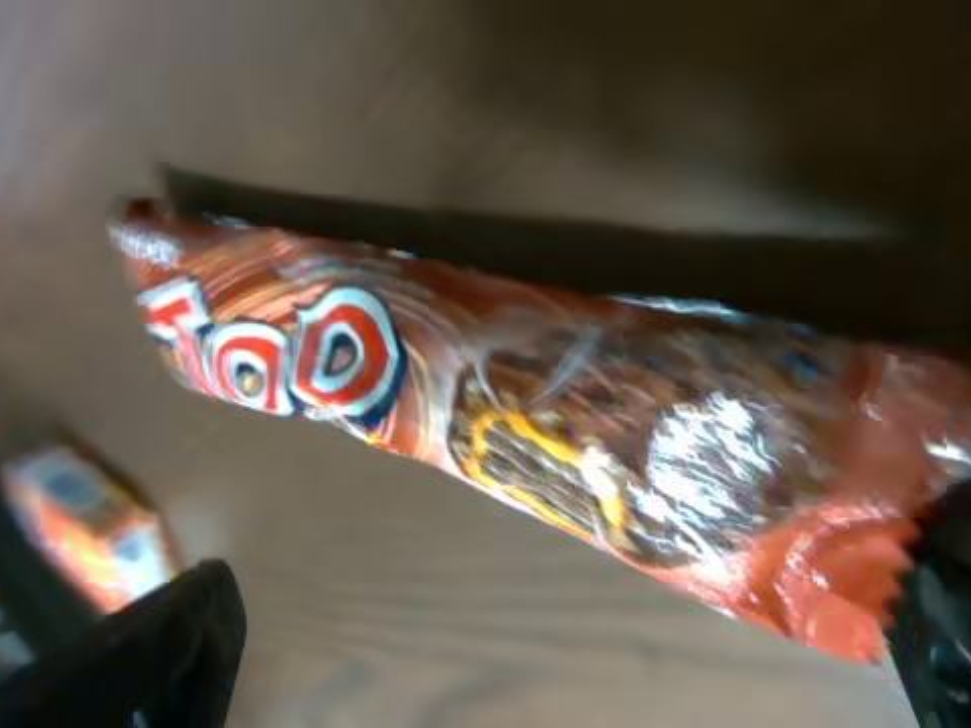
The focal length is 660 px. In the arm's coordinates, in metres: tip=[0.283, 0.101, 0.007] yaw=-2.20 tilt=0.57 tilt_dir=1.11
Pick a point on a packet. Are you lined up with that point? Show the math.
Packet: at (735, 445)
Going straight down, the gripper lands at: (627, 505)
Offset right in the image ≈ 0.020 m
Offset up in the image ≈ 0.030 m
Image right, in the arm's axes = (cos(yaw), sin(yaw)) = (cos(-2.20), sin(-2.20)) = (-0.589, -0.808)
Image up, in the arm's axes = (-sin(yaw), cos(yaw)) = (0.808, -0.589)
Move = offset right × image right + offset up × image up = 0.020 × (-0.589, -0.808) + 0.030 × (0.808, -0.589) = (0.012, -0.034) m
New position = tip + move = (0.283, 0.101) + (0.012, -0.034) = (0.295, 0.067) m
Distance to move = √(0.012² + (-0.034)²) = 0.036 m
Lined up (within 0.02 m)? 0.036 ≥ 0.02, so no
